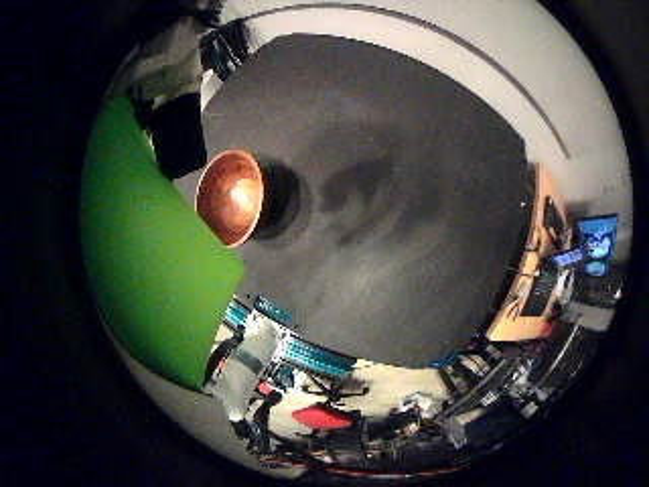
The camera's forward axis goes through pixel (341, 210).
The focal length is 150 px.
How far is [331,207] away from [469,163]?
0.357m

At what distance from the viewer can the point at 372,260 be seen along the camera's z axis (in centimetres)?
29.9

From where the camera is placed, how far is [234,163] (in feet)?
0.859

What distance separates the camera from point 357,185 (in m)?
0.318

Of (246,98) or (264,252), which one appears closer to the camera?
(264,252)

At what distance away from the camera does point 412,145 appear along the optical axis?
329 millimetres

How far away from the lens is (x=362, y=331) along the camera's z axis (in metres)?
0.277

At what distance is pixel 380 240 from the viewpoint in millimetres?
304

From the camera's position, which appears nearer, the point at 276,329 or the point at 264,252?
the point at 264,252

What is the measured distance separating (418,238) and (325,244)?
7.60 inches

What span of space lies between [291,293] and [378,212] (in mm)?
257

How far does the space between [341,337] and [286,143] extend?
46.9 cm

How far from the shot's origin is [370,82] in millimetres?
354

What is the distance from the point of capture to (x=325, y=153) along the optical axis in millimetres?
328

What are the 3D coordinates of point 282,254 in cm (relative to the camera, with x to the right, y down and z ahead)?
(-15.4, 10.5, 29.8)

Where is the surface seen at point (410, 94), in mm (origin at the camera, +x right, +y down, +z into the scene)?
(151, -303, 349)

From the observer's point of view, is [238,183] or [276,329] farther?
[276,329]

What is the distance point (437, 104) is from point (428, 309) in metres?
0.523

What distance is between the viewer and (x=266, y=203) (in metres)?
0.241

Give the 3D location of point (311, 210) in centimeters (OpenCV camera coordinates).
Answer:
(-9.1, 1.0, 31.2)

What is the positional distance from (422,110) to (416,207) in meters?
0.259
